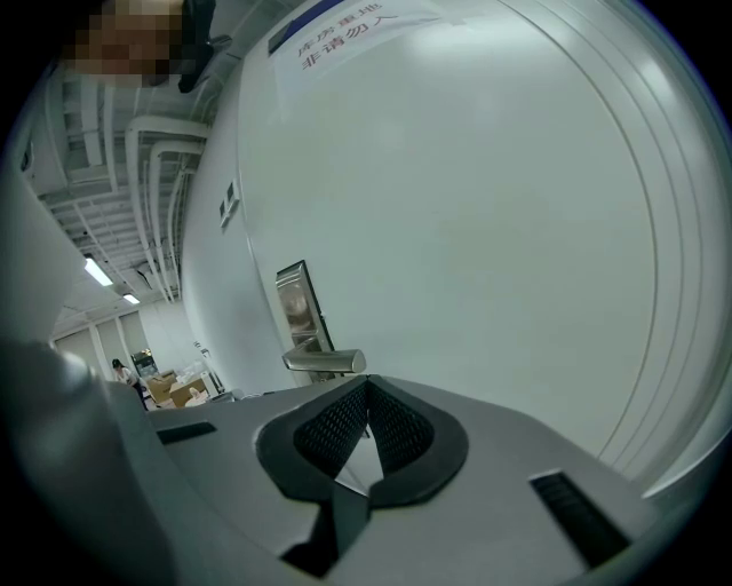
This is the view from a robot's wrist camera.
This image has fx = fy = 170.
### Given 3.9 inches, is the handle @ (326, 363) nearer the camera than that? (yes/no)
No

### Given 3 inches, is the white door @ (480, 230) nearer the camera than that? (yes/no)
No

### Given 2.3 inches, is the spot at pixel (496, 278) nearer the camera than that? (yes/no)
No

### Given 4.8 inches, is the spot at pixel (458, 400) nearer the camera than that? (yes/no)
Yes

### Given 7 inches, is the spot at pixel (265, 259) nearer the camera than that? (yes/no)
No

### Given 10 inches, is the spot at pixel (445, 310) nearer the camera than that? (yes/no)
Yes

